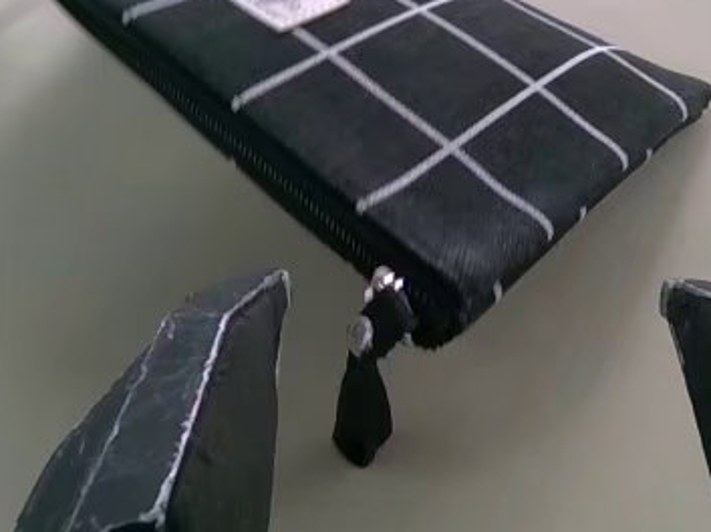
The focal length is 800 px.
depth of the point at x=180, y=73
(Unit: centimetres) roughly 18.4 cm
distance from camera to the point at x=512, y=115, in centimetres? roughly 18.6 cm
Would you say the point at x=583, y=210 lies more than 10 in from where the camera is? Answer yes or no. no
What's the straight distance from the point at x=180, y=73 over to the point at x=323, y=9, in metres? roughly 0.046 m
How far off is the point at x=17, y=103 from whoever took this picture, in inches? roughly 10.8 in
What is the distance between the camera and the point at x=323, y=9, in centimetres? roughly 20.8 cm
